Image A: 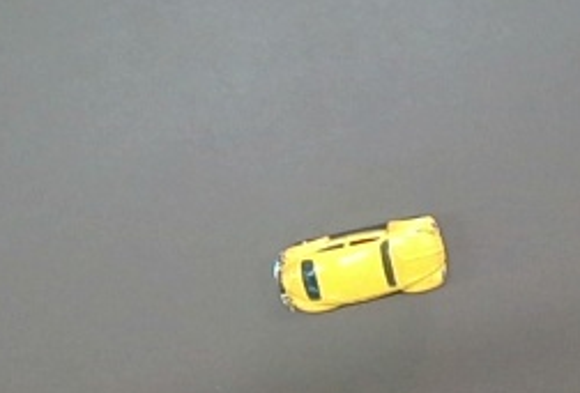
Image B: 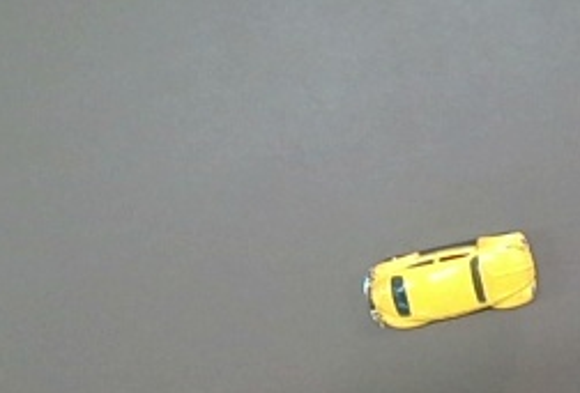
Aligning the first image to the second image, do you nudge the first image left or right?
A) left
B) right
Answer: B)
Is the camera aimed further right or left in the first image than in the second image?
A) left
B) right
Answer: B)
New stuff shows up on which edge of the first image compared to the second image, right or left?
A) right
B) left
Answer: A)
